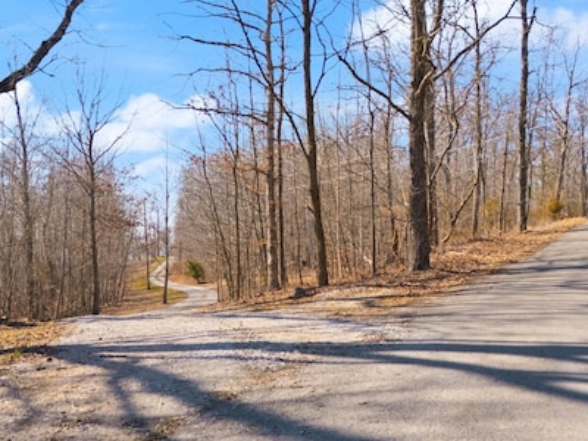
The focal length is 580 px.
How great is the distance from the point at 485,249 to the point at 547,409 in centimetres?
1330

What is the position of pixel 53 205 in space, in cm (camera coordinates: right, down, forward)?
(-1383, -85, 3427)

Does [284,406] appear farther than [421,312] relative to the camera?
No

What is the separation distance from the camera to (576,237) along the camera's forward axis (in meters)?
19.0

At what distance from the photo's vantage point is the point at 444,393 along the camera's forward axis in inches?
160

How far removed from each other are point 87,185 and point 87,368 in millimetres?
18119

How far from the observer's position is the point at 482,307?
25.1 ft

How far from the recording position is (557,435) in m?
3.23

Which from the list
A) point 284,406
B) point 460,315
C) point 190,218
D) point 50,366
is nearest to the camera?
point 284,406

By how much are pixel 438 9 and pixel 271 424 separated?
1205 cm

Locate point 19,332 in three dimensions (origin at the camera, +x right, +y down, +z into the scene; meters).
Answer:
(-3.35, 1.38, 7.19)

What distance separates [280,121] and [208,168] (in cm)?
1456

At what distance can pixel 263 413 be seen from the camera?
395 centimetres

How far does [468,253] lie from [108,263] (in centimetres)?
3395

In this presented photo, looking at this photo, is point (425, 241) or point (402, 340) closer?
point (402, 340)

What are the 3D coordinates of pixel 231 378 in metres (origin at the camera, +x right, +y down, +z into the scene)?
(-0.53, 1.34, 4.88)

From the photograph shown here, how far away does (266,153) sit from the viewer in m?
17.9

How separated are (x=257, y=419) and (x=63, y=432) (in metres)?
1.29

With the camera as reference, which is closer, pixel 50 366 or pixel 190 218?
pixel 50 366

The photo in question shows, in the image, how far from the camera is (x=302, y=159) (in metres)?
27.5

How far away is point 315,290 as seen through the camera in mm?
11289

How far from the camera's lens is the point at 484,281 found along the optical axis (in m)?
10.5

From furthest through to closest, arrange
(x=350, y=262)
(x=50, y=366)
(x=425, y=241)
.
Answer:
(x=350, y=262), (x=425, y=241), (x=50, y=366)
